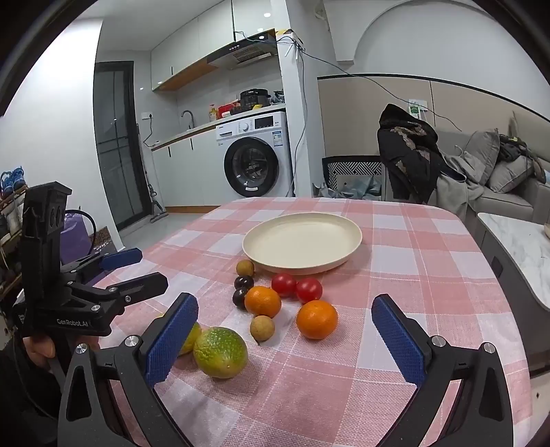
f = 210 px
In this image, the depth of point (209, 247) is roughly 0.403 metres.
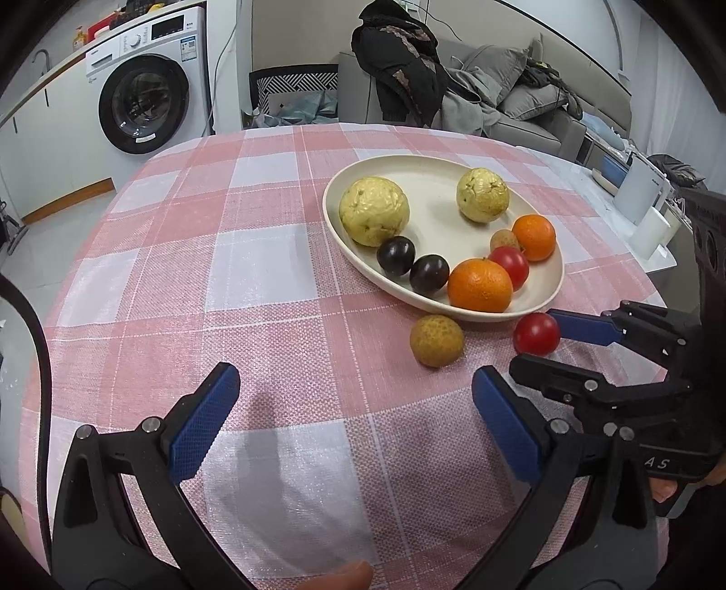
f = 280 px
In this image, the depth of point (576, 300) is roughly 0.187 metres.
